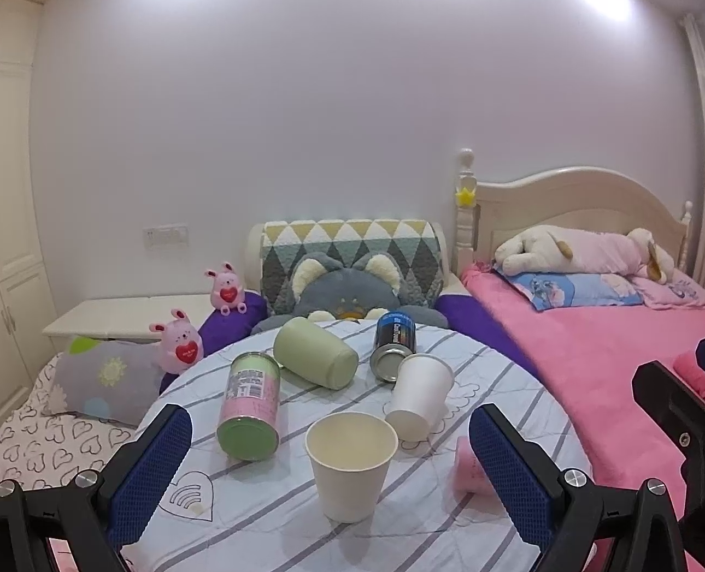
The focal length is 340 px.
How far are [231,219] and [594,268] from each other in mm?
1507

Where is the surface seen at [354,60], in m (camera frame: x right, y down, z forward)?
(0.026, -0.866, 1.080)

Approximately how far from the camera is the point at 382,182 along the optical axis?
1.257m

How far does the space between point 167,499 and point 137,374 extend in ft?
2.702

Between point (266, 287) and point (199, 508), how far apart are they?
0.962m

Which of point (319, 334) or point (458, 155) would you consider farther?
point (458, 155)

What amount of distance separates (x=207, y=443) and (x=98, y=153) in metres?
1.531

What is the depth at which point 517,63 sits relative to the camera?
3.497 ft

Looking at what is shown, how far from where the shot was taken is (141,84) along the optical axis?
41.41 inches

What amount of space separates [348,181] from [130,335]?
103.0 centimetres

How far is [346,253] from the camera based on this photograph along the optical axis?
116.7 centimetres

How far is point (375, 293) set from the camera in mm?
1053

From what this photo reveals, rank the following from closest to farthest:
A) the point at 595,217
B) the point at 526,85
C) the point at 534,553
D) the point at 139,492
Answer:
the point at 139,492 → the point at 534,553 → the point at 526,85 → the point at 595,217

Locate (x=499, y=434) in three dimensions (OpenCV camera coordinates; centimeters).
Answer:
(4.3, 4.2, 8.5)

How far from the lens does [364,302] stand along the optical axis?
104.1cm

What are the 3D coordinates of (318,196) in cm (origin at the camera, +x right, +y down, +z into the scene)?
(-12.9, -35.0, 127.3)

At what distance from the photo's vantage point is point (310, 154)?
1.215 m

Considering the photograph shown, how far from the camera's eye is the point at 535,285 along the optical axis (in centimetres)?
105.0

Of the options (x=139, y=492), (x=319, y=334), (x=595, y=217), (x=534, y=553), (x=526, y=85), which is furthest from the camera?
(x=595, y=217)

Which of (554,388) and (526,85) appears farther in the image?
(526,85)

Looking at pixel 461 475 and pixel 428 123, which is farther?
pixel 428 123

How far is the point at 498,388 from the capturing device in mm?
417

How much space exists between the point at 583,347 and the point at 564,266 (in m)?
0.445
